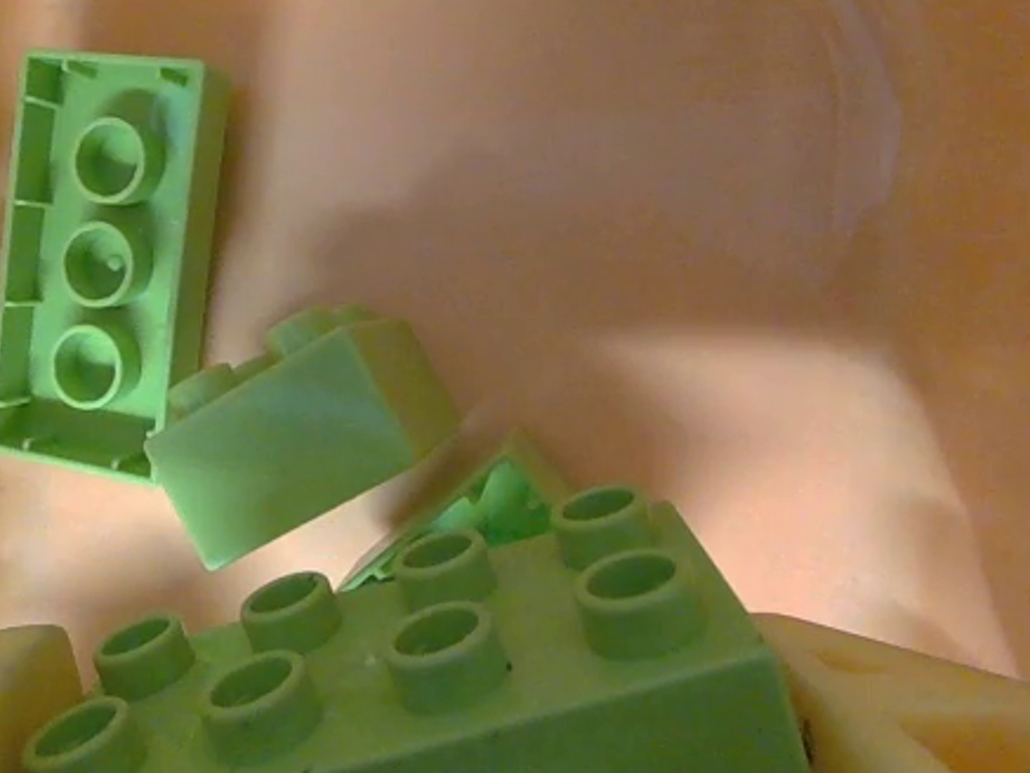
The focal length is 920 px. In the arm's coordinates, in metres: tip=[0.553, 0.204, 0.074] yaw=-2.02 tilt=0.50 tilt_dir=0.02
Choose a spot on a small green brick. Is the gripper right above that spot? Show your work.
Small green brick: pixel (267, 441)
Where the gripper would land: (393, 663)
Error right in the picture ≈ -0.019 m
Error up in the picture ≈ 0.020 m
Picture right, in the arm's axes = (cos(yaw), sin(yaw)) = (cos(-2.02), sin(-2.02)) = (-0.434, -0.901)
Picture up, in the arm's axes = (-sin(yaw), cos(yaw)) = (0.901, -0.434)
Move = error right * picture right + error up * picture up = -0.019 * (-0.434, -0.901) + 0.020 * (0.901, -0.434) = (0.026, 0.008) m
New position = tip + move = (0.553, 0.204) + (0.026, 0.008) = (0.579, 0.212) m
Length of the move = sqrt(0.026^2 + 0.008^2) = 0.027 m
Lined up (within 0.02 m)? 0.027 >= 0.02, so no
